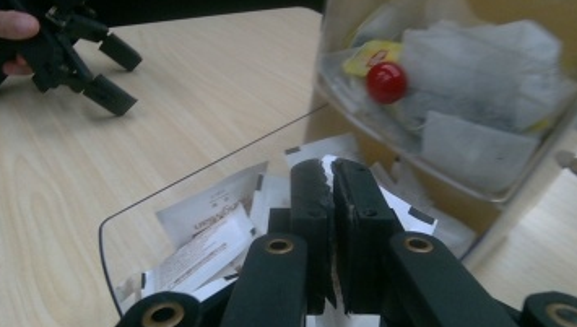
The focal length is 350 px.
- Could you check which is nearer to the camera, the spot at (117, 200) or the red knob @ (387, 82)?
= red knob @ (387, 82)
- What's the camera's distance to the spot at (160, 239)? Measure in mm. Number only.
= 228
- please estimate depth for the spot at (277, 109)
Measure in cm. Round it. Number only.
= 37
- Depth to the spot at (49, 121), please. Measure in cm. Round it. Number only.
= 31
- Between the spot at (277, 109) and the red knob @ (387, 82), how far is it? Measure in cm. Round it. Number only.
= 24
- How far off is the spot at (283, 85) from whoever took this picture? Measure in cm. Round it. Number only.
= 42
